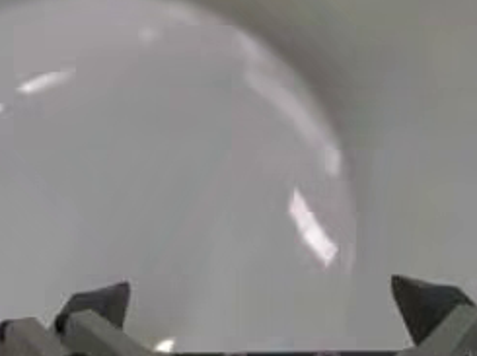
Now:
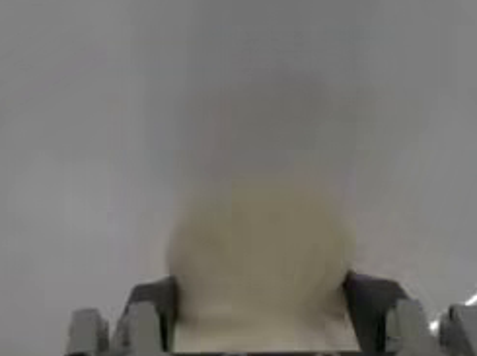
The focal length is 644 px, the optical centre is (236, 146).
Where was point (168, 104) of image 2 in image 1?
[70, 289]
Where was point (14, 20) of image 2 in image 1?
out of view
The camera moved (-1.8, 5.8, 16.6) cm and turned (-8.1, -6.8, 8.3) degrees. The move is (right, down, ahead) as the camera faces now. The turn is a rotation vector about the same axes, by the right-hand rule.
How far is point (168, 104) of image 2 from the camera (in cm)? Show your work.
Match in image 1: (70, 289)
Lens distortion: small
Without the rotation = (70, 289) rotated by (8.1, 6.8, -8.3) degrees = (167, 210)
Shift in y = 210 - 104 = 106 px
Pixels from centre = 210 - 146 = 64 px
Depth = (focal length * move down - pixels from centre * move ahead) / shift = (644 * 5.8 - 64 * 16.6) / 106 = (3735.2 - 1062.4) / 106 = 2672.8 / 106 = 25.2 cm
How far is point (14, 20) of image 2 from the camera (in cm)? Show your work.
Match in image 1: out of view, so can't triangulate
Depth ≈ 23.2 cm
